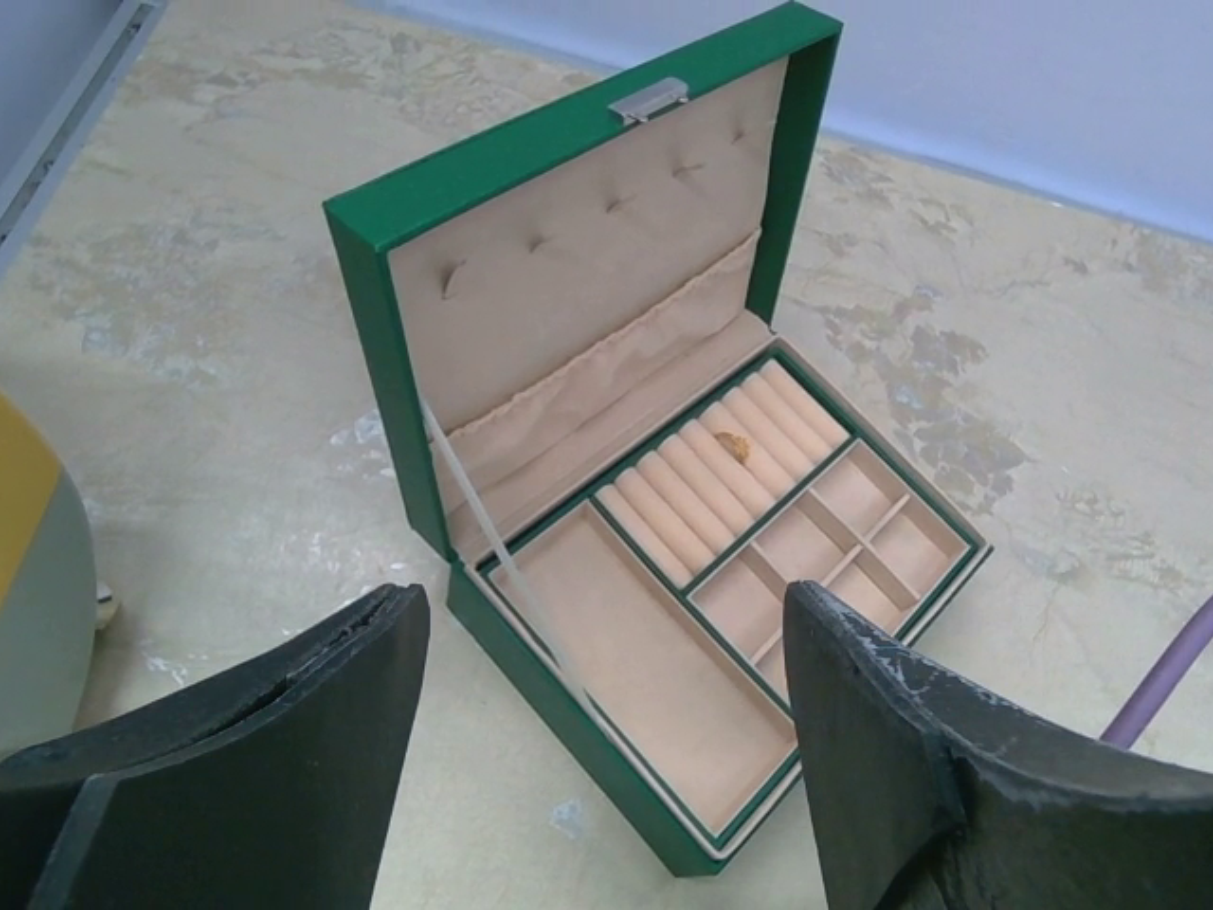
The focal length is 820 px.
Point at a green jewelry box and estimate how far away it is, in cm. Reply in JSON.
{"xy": [647, 474], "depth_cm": 40.8}
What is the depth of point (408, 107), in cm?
55.7
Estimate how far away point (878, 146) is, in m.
0.685
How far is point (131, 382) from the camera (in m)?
0.421
